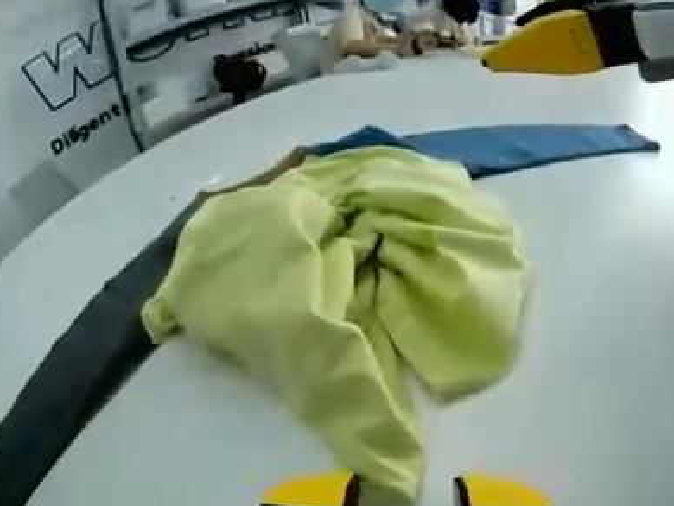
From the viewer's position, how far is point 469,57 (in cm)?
106.3

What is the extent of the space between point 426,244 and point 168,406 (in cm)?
16.7

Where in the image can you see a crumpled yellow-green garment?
[353, 290]

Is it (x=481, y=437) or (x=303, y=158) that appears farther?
(x=303, y=158)

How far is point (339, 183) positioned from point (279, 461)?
233mm

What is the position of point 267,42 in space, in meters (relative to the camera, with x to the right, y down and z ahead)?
(-0.624, -1.672, 2.533)

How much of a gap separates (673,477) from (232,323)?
20.3 cm

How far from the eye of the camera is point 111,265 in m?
0.349

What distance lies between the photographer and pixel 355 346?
0.130 m

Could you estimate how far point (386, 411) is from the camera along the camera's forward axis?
12.3cm

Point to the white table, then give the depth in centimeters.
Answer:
(629, 349), 13.2 centimeters

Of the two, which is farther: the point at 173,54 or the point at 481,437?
the point at 173,54

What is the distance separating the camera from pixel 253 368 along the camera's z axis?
18.2 centimetres

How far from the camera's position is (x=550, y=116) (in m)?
0.432

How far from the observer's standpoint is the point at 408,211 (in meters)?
0.207

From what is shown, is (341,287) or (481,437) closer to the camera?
(481,437)

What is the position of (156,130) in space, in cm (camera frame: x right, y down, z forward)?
(-100.1, -69.0, 175.2)

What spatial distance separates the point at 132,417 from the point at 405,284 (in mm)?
177

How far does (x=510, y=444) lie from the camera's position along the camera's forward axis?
0.117 m
